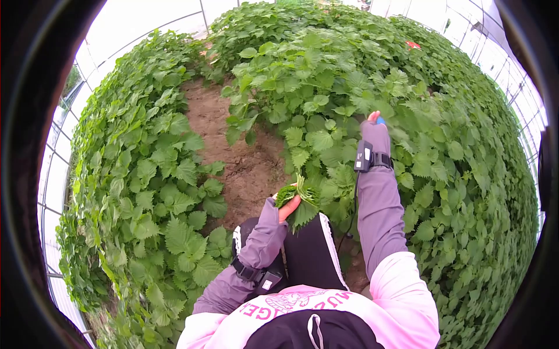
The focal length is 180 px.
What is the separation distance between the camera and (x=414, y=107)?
0.444m

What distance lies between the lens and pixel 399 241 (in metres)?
0.248

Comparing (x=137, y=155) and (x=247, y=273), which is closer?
(x=247, y=273)

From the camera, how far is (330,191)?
1.595ft

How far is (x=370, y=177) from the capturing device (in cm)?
36.3

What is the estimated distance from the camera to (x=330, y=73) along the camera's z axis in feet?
1.773

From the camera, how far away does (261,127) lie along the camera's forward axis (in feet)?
3.359

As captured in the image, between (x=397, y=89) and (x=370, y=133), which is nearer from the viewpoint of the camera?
(x=370, y=133)

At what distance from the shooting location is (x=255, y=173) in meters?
0.956

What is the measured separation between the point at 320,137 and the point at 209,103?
959 millimetres

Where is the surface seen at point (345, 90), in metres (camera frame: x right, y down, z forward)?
(0.244, -0.295, 0.575)

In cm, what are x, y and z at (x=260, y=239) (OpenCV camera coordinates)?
(-3.5, 13.0, 32.3)

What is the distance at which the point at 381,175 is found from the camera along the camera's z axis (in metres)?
0.345

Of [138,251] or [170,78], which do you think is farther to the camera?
[170,78]

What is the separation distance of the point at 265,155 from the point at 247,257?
2.347 ft

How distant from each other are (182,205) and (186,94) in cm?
101.6

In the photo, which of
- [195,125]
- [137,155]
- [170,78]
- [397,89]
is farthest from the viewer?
[195,125]

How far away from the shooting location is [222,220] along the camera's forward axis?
84.3cm

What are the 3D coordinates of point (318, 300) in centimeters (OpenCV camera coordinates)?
(6.5, 21.4, 23.6)

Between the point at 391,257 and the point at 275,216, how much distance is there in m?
0.225

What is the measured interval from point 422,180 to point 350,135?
0.341 m

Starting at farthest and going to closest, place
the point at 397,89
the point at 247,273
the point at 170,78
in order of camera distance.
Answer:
1. the point at 170,78
2. the point at 397,89
3. the point at 247,273

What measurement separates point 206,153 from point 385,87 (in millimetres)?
974
